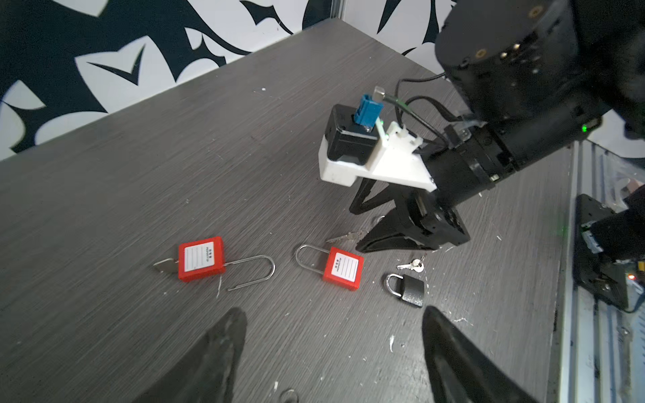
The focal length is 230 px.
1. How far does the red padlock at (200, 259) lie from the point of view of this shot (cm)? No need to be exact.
26 cm.
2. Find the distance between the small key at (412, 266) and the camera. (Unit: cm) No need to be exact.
32 cm.
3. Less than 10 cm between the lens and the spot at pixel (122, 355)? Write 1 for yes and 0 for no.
0
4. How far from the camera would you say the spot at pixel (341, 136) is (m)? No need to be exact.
0.15 m.
